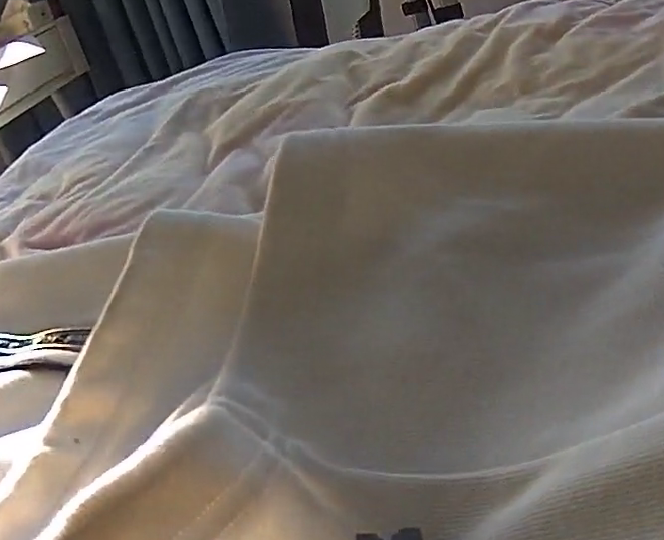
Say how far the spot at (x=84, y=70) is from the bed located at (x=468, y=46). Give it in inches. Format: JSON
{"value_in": 62.3}
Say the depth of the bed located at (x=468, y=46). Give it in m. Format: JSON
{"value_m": 0.515}
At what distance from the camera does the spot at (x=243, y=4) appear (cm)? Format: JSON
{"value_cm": 173.9}
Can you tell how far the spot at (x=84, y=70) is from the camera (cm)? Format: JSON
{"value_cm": 186.2}
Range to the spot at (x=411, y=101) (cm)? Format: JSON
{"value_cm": 48.3}
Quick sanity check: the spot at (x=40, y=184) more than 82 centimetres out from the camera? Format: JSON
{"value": false}
